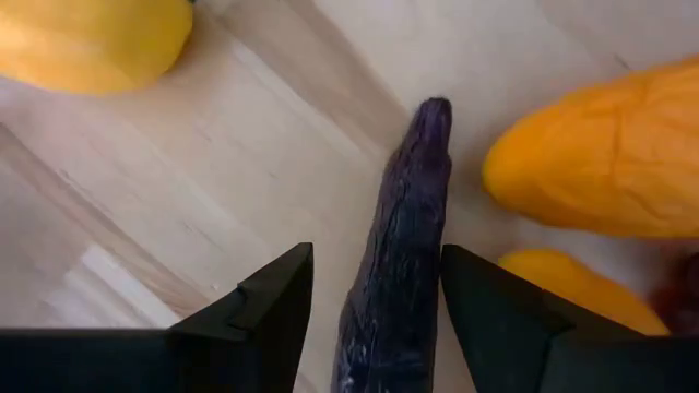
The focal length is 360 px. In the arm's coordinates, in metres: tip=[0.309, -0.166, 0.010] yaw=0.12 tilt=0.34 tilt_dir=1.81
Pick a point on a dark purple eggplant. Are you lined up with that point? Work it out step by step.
Dark purple eggplant: at (421, 174)
Spot straight below the gripper: (384, 261)
Error right in the picture: about 0.010 m
Error up in the picture: about 0.027 m
Picture right, in the arm's axes = (cos(yaw), sin(yaw)) = (cos(0.12), sin(0.12)) = (0.993, 0.120)
Picture up, in the arm's axes = (-sin(yaw), cos(yaw)) = (-0.120, 0.993)
Move = error right * picture right + error up * picture up = 0.010 * (0.993, 0.120) + 0.027 * (-0.120, 0.993) = (0.007, 0.028) m
Goal = tip + move = (0.309, -0.166) + (0.007, 0.028) = (0.316, -0.138) m
Length of the move = sqrt(0.007^2 + 0.028^2) = 0.029 m
Lined up (within 0.02 m)? 0.029 >= 0.02, so no
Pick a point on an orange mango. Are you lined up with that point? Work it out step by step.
Orange mango: at (601, 164)
Spot straight below the gripper: (384, 261)
Error right in the picture: about 0.049 m
Error up in the picture: about 0.028 m
Picture right, in the arm's axes = (cos(yaw), sin(yaw)) = (cos(0.12), sin(0.12)) = (0.993, 0.120)
Picture up, in the arm's axes = (-sin(yaw), cos(yaw)) = (-0.120, 0.993)
Move = error right * picture right + error up * picture up = 0.049 * (0.993, 0.120) + 0.028 * (-0.120, 0.993) = (0.045, 0.034) m
Goal = tip + move = (0.309, -0.166) + (0.045, 0.034) = (0.354, -0.132) m
Length of the move = sqrt(0.045^2 + 0.034^2) = 0.056 m
Lined up (within 0.02 m)? 0.056 >= 0.02, so no
